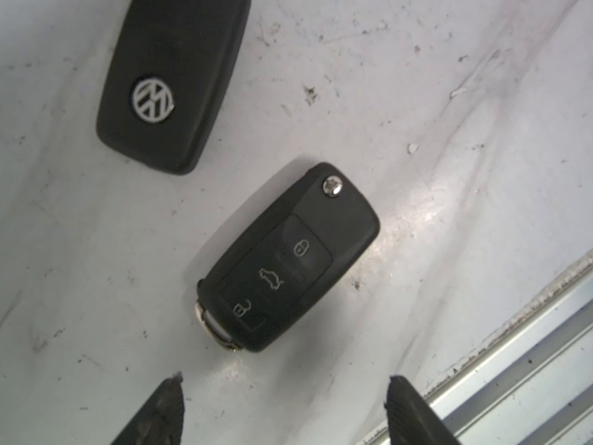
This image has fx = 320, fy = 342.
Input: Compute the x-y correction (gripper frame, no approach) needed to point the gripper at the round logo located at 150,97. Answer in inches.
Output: Go 1.4 inches to the left and 2.9 inches up.
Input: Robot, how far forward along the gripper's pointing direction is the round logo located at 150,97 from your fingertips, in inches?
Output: 1.4 inches in the pointing direction.
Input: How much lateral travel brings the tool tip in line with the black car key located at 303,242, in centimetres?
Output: Should be 1.0 centimetres to the right.
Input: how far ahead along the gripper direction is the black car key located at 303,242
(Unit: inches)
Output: Roughly 0.9 inches.
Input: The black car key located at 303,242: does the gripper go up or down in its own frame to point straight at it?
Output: You'd move up.
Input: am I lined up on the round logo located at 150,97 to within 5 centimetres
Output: no
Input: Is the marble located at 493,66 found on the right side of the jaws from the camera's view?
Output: yes
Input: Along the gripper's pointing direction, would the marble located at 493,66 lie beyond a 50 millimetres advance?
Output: yes
